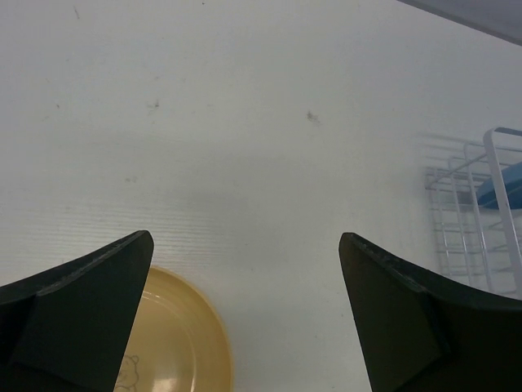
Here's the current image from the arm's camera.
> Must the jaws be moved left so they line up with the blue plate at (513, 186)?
nope
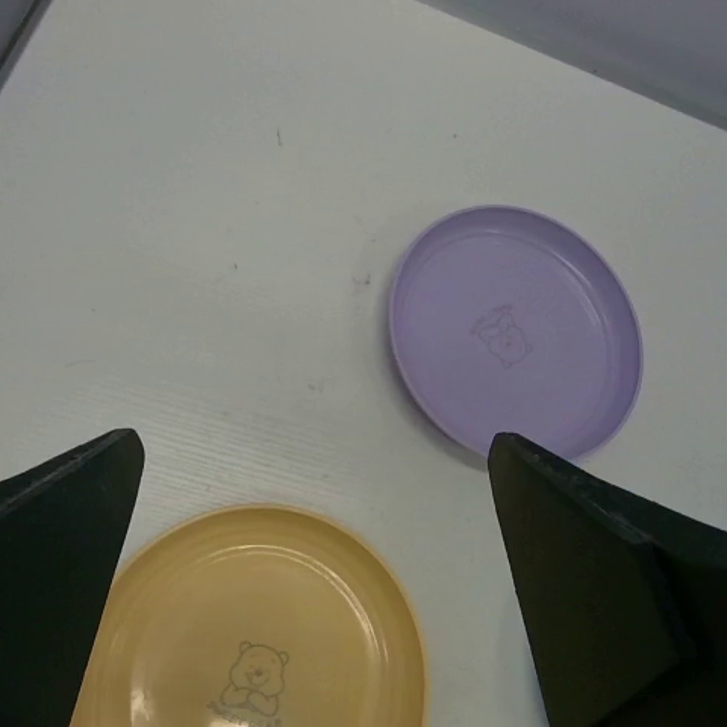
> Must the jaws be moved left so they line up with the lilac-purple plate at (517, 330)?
nope
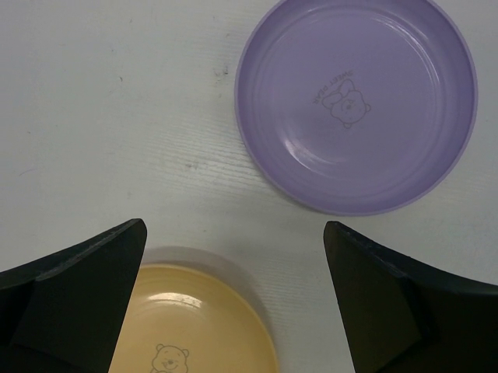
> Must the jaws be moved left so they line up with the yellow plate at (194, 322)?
yep
